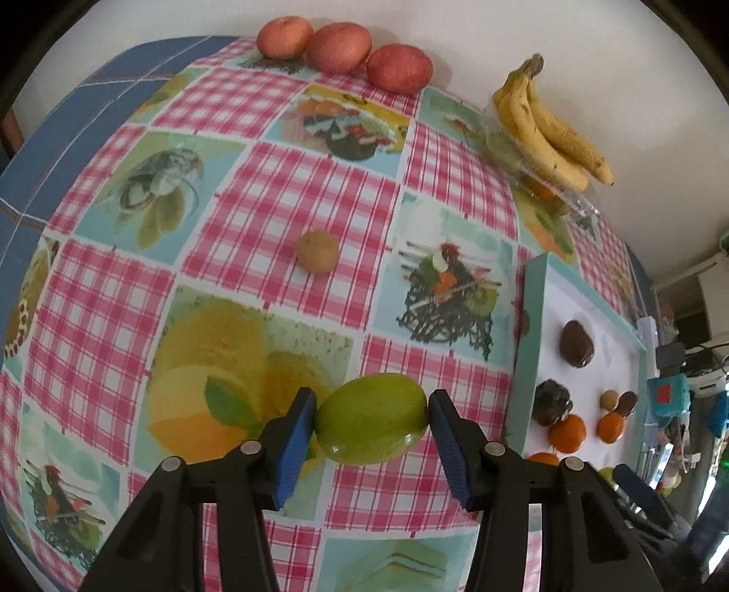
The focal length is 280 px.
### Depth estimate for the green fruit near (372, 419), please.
I'd say 0.105 metres.

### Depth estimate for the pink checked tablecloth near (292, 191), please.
I'd say 0.176 metres.

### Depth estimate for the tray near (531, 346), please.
I'd say 0.183 metres.

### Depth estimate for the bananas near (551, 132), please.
I'd say 0.218 metres.

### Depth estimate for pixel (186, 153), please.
I'd say 0.156 metres.

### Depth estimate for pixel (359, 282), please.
I'd say 0.176 metres.

